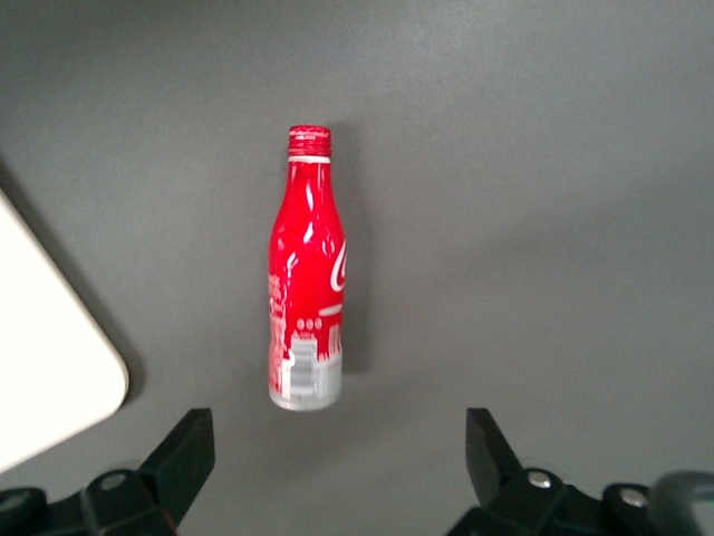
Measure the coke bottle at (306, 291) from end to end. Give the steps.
Real span: about 18.6 cm
Endpoints: (306, 125), (306, 411)
Span in pixels = 411 - 125 = 286 px
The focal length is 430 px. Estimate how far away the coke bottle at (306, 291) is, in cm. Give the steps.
Distance = focal length * real span / span in pixels = 430 * 18.6 / 286 = 28.0 cm
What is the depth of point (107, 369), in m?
0.333
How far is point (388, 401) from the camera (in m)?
0.343
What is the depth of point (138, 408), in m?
0.345
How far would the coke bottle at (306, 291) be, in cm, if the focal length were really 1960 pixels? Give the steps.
Distance = focal length * real span / span in pixels = 1960 * 18.6 / 286 = 127.5 cm
